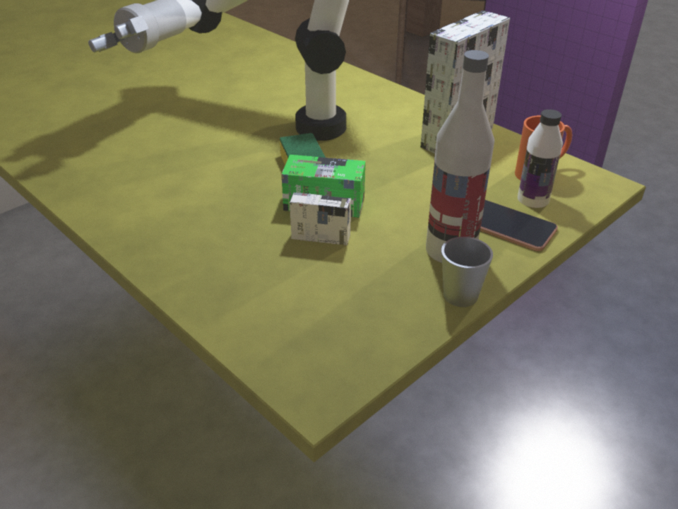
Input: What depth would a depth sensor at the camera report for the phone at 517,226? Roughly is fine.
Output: The z-distance from the camera to the phone at 517,226 is 42 in.
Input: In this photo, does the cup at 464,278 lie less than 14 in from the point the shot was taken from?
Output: no
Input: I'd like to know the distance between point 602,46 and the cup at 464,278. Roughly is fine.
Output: The distance from point 602,46 to the cup at 464,278 is 63 in.
